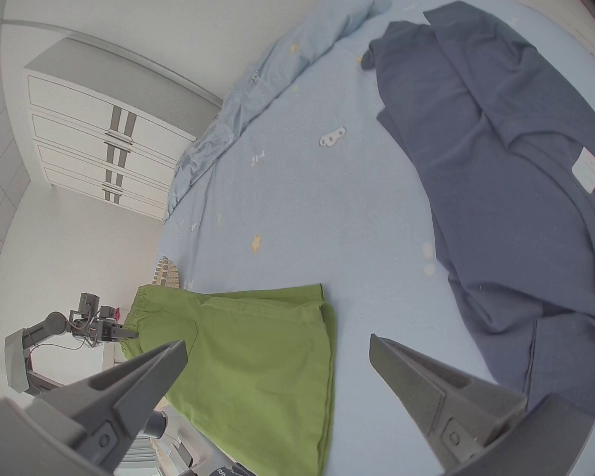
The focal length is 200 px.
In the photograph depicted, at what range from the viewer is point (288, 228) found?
1.060 ft

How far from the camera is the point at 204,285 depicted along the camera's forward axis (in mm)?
477

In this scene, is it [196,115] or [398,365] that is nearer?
[398,365]

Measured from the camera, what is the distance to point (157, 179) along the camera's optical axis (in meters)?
1.563

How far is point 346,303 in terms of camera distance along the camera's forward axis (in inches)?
8.62

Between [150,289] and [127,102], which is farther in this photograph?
[127,102]

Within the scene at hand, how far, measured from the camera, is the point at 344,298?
22.2 cm

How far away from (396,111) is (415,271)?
214 mm

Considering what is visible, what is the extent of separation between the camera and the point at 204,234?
58.2 centimetres

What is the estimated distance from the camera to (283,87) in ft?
1.673

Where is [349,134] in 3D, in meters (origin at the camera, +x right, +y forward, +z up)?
(0.085, 0.292, 0.163)

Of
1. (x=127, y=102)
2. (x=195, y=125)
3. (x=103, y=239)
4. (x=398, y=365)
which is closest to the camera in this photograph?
(x=398, y=365)

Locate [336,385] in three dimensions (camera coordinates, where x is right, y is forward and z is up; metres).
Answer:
(0.048, 0.189, -0.165)

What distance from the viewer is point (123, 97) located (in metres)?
0.829

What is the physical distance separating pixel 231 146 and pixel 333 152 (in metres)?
0.521

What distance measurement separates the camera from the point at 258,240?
372 millimetres

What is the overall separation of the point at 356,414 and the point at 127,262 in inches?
128.11

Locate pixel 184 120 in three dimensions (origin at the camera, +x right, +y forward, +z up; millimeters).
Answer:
(-800, 1173, 869)

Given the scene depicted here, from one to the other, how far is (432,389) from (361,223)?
204 millimetres

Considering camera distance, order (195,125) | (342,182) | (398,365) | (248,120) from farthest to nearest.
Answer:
(195,125) > (248,120) > (342,182) > (398,365)

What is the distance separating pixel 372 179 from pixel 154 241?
3037 mm

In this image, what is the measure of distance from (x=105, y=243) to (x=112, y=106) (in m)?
2.048

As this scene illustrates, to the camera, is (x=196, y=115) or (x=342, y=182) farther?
(x=196, y=115)
